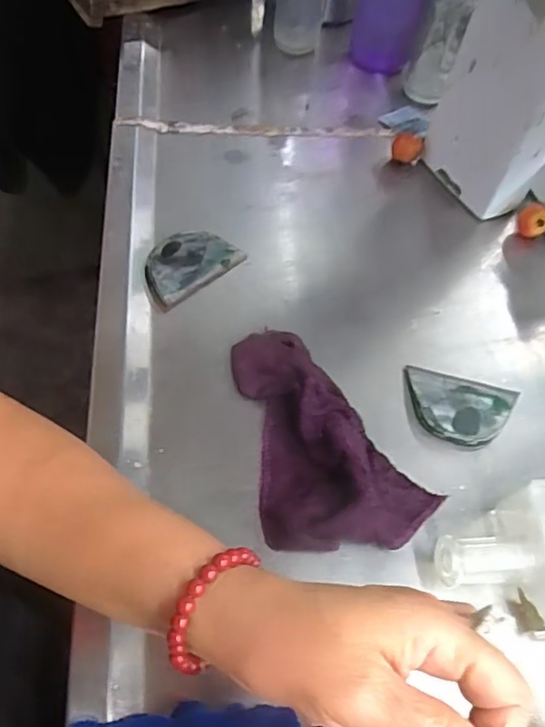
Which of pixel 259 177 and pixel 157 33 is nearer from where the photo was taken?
pixel 259 177

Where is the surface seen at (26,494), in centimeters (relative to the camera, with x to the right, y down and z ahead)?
(-12.0, 6.5, 26.0)

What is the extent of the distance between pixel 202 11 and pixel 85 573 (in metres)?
0.727

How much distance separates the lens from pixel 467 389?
0.463 metres

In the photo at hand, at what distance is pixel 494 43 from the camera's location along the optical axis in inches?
21.01

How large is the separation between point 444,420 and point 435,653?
253mm

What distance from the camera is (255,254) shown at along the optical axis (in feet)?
1.773

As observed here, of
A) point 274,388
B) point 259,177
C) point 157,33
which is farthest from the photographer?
point 157,33

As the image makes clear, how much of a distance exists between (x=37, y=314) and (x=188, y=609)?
3.617 feet

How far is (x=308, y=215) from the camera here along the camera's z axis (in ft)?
1.900

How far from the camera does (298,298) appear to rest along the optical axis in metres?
0.510

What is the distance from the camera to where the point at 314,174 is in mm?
615

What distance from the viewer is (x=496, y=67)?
1.776 feet

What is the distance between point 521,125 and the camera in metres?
0.529

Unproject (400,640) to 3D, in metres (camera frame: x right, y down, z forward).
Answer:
(0.045, 0.100, 0.197)

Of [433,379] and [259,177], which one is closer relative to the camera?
[433,379]

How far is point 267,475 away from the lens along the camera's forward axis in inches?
15.55

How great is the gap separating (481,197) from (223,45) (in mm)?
359

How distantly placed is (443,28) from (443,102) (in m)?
0.122

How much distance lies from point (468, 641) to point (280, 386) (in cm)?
25.1

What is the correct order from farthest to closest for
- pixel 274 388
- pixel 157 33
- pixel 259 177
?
pixel 157 33
pixel 259 177
pixel 274 388

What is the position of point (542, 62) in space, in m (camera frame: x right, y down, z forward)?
(0.197, -0.216, 0.498)
